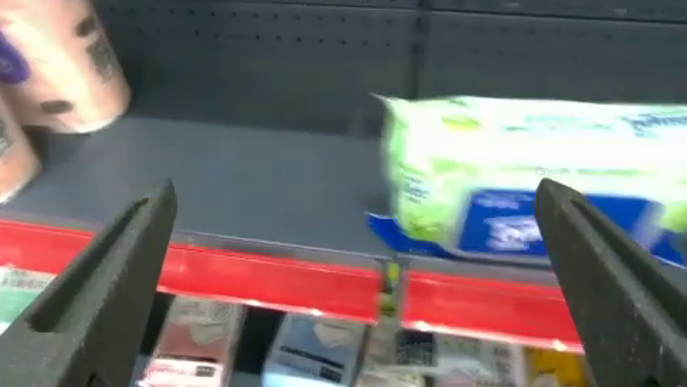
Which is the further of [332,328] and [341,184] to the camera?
[332,328]

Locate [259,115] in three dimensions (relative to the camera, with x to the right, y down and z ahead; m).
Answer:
(-0.079, -0.073, 0.440)

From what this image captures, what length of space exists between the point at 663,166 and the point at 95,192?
38.1 cm

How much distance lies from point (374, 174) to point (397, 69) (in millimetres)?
173

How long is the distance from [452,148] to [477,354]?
0.467 meters

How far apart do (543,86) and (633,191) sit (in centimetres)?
25.0

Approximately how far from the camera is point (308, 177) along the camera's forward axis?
37.9 centimetres

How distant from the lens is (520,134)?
0.252m

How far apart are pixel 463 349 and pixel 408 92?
36.6 cm

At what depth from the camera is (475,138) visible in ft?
0.833

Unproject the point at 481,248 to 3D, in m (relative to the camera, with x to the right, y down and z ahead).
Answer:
(0.086, 0.035, 0.296)

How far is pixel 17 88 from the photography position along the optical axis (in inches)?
15.06

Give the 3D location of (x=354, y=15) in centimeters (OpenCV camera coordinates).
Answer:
(1.1, -18.6, 49.5)

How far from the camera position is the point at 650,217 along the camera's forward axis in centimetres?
26.9

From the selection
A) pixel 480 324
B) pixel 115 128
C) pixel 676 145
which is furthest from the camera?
pixel 115 128

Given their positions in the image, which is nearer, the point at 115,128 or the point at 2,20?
the point at 2,20

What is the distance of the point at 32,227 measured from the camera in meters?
0.335

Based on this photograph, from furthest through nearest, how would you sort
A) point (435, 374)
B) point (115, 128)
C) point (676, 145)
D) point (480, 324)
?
point (435, 374) > point (115, 128) > point (480, 324) > point (676, 145)

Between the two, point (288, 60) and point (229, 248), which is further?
point (288, 60)

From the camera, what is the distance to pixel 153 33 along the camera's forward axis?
1.750 feet

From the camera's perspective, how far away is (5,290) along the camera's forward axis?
67.9 cm

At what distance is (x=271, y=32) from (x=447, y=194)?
0.339 m

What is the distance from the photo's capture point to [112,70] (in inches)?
16.34
